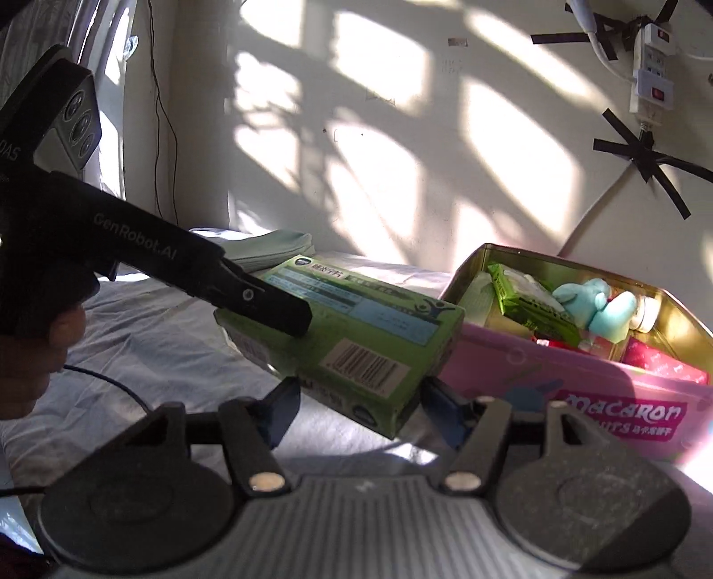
Query: Give me the depth of the point at column 220, row 214.
Result: 74.1 cm
Query: i need the depth for the point at column 441, row 243
Result: 53.7 cm
Query: Compute the depth of the point at column 457, row 258 in camera coordinates.
Result: 53.3 cm
Query: I want to know how far the point at column 441, row 243 is from the point at column 457, row 258.
Result: 3.7 cm
Query: Give the depth of the point at column 467, row 45 relative to the camera.
Result: 38.0 cm
Query: Need depth of the point at column 219, row 368 from the camera.
Result: 26.3 cm
